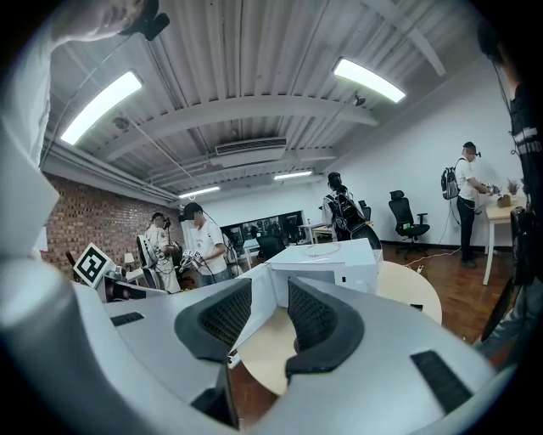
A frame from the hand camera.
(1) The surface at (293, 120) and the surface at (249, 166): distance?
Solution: approx. 154.6 centimetres
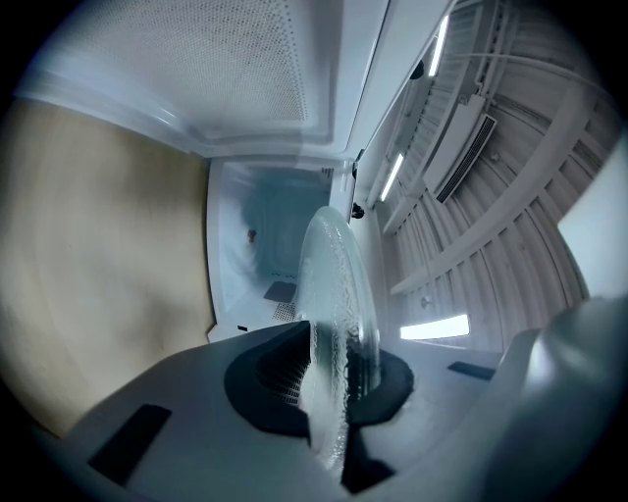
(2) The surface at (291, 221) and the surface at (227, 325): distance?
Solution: approx. 34.8 centimetres
